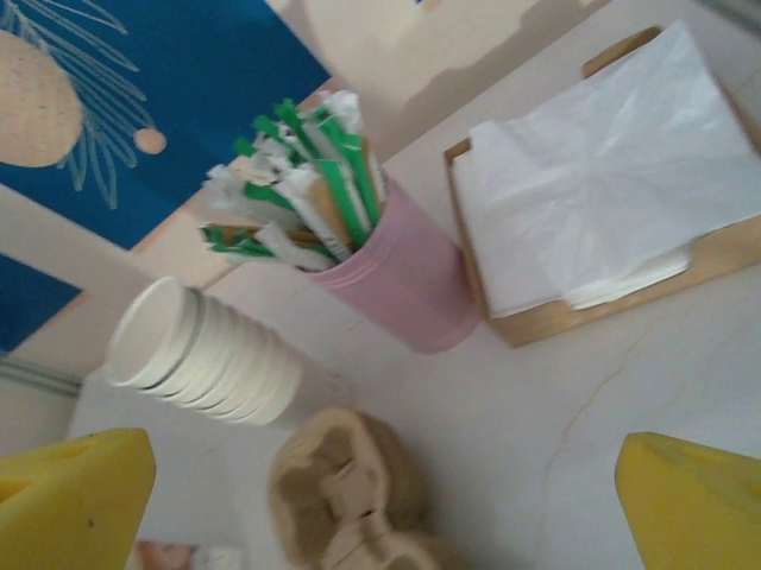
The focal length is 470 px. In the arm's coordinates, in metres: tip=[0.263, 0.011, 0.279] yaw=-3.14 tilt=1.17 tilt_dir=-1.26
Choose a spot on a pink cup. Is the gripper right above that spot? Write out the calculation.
Pink cup: at (398, 279)
Going straight down, the gripper lands at: (653, 553)
Offset right in the image: about -0.104 m
Offset up in the image: about 0.178 m
Image right, in the arm's axes = (cos(yaw), sin(yaw)) = (cos(-3.14), sin(-3.14)) = (-1.000, -0.002)
Image up, in the arm's axes = (-sin(yaw), cos(yaw)) = (0.002, -1.000)
Move = offset right * image right + offset up * image up = -0.104 * (-1.000, -0.002) + 0.178 * (0.002, -1.000) = (0.104, -0.178) m
Goal = tip + move = (0.263, 0.011) + (0.104, -0.178) = (0.367, -0.167) m
Distance to move = sqrt(0.104^2 + (-0.178)^2) = 0.206 m
Lined up (within 0.02 m)? 0.206 >= 0.02, so no
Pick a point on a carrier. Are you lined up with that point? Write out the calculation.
Carrier: at (358, 487)
Going straight down, the gripper lands at: (653, 553)
Offset right in the image: about -0.189 m
Offset up in the image: about 0.050 m
Image right, in the arm's axes = (cos(yaw), sin(yaw)) = (cos(-3.14), sin(-3.14)) = (-1.000, -0.002)
Image up, in the arm's axes = (-sin(yaw), cos(yaw)) = (0.002, -1.000)
Move = offset right * image right + offset up * image up = -0.189 * (-1.000, -0.002) + 0.050 * (0.002, -1.000) = (0.189, -0.050) m
Goal = tip + move = (0.263, 0.011) + (0.189, -0.050) = (0.452, -0.039) m
Distance to move = sqrt(0.189^2 + (-0.050)^2) = 0.196 m
Lined up (within 0.02 m)? 0.196 >= 0.02, so no
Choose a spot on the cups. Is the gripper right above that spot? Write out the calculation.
Cups: at (196, 349)
Going straight down, the gripper lands at: (653, 553)
Offset right in the image: about -0.223 m
Offset up in the image: about 0.121 m
Image right, in the arm's axes = (cos(yaw), sin(yaw)) = (cos(-3.14), sin(-3.14)) = (-1.000, -0.002)
Image up, in the arm's axes = (-sin(yaw), cos(yaw)) = (0.002, -1.000)
Move = offset right * image right + offset up * image up = -0.223 * (-1.000, -0.002) + 0.121 * (0.002, -1.000) = (0.223, -0.121) m
Goal = tip + move = (0.263, 0.011) + (0.223, -0.121) = (0.486, -0.110) m
Distance to move = sqrt(0.223^2 + (-0.121)^2) = 0.254 m
Lined up (within 0.02 m)? 0.254 >= 0.02, so no
